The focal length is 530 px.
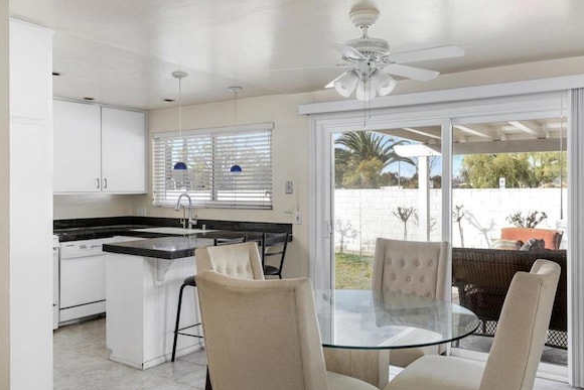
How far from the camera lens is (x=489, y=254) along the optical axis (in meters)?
4.07

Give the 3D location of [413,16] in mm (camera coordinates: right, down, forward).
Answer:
(641, -942, 2799)

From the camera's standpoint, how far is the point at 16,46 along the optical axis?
113 inches

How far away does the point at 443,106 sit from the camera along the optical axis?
418cm

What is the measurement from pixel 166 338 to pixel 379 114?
2.53 m

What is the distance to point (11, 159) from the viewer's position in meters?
2.83

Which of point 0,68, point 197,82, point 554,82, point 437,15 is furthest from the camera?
point 197,82

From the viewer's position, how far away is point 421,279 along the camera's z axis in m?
3.42

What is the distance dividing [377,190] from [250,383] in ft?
9.51

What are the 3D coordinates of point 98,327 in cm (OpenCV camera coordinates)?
(-188, 128, 508)

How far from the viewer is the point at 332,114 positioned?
15.7ft

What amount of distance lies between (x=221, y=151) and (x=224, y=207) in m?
0.60

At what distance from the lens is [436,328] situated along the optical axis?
98.6 inches

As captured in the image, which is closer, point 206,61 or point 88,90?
point 206,61

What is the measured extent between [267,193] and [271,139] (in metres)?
0.55

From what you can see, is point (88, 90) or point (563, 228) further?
point (88, 90)

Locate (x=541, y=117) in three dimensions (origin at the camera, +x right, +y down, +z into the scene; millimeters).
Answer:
(1810, -563, 3853)

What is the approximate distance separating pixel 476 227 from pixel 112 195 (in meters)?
4.19

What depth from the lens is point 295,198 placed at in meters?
5.09

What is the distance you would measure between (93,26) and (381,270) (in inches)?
91.6

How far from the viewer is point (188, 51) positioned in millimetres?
3472

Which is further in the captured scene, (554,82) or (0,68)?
(554,82)

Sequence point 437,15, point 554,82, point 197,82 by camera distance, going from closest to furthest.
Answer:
point 437,15
point 554,82
point 197,82
